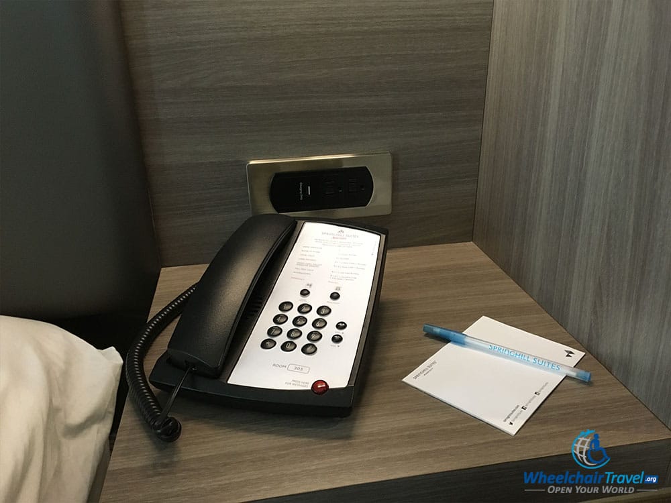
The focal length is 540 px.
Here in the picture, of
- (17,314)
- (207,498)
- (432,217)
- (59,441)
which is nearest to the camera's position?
(207,498)

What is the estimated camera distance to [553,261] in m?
0.59

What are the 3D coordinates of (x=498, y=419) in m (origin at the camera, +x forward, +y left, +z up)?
(0.46, -0.14, -0.14)

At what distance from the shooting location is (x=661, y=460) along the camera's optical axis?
44 centimetres

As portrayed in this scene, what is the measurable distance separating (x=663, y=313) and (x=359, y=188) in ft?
1.35

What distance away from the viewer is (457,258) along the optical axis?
76cm

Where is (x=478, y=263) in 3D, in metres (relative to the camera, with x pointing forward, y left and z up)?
(0.75, -0.20, -0.02)

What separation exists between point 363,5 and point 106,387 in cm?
54

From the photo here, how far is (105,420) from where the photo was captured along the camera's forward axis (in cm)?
58

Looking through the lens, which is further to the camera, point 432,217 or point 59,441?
point 432,217

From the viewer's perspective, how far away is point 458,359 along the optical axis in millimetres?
539

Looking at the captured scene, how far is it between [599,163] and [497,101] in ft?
0.76

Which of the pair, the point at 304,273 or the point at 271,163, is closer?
the point at 304,273

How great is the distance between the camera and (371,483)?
404 millimetres

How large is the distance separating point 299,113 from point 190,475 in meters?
0.46

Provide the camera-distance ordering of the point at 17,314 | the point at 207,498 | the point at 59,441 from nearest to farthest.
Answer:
the point at 207,498, the point at 59,441, the point at 17,314

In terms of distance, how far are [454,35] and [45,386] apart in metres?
0.61

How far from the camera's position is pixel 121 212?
0.65m

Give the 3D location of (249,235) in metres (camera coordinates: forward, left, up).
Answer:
(0.58, 0.09, 0.02)

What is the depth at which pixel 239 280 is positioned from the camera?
0.53 m

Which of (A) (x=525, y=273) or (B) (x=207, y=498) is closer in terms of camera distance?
(B) (x=207, y=498)

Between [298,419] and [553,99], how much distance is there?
1.34 ft

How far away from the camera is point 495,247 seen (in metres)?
0.74
